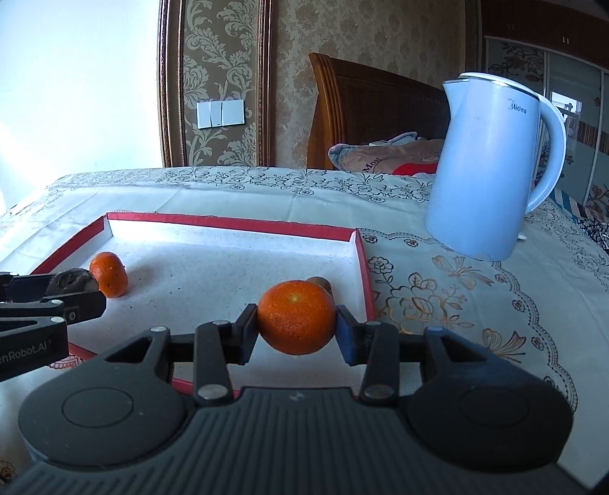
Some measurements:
The camera sees the chestnut at x=70, y=282 at a depth of 15cm.
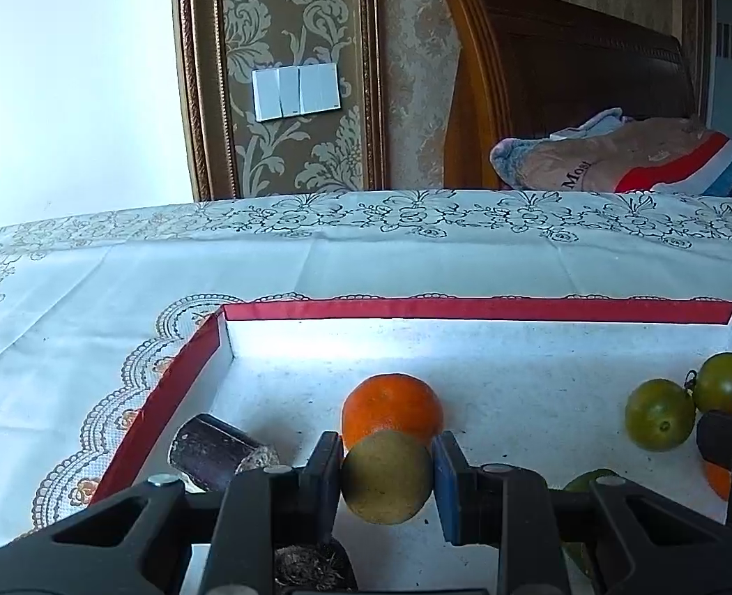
The camera sees point x=404, y=221 at a depth of 49cm.
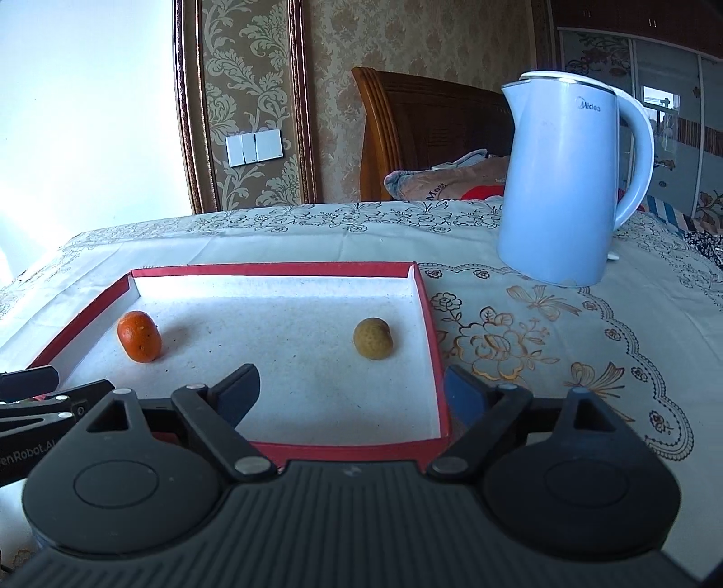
The camera sees the small yellow-brown fruit at x=373, y=338 at a depth of 23cm.
